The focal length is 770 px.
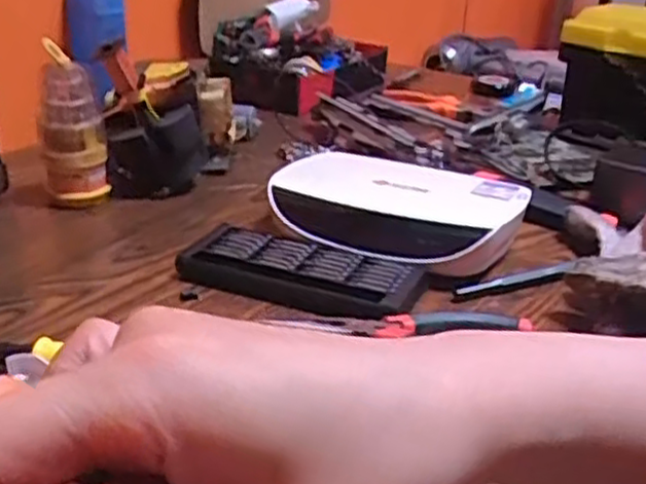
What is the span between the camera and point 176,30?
0.867 meters

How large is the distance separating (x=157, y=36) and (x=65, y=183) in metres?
0.334

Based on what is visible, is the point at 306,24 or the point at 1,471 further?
the point at 306,24

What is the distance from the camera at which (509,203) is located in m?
0.558

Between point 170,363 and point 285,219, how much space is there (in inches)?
15.70

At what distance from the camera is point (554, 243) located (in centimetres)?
57.4

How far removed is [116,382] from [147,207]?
0.487 metres

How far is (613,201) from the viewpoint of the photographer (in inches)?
25.42

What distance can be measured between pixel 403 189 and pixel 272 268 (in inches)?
4.88

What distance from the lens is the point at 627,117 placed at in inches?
27.80

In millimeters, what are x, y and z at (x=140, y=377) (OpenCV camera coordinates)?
(-34, 25, 142)

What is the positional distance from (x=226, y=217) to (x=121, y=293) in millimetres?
138

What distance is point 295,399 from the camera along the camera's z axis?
153mm

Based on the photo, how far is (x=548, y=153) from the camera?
28.90 inches

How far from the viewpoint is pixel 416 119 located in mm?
757

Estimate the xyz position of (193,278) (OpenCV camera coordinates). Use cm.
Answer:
(-8.4, 2.4, 50.6)

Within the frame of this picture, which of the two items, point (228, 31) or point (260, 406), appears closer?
point (260, 406)

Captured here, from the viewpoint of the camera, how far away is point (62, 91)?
579 mm

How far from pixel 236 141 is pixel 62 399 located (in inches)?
23.45

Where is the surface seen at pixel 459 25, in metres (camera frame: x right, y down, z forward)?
(0.432, -0.687, 2.446)

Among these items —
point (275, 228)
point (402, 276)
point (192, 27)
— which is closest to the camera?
point (402, 276)

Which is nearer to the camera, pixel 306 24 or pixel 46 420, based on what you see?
pixel 46 420

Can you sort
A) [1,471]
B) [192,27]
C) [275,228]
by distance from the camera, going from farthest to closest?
[192,27] > [275,228] > [1,471]
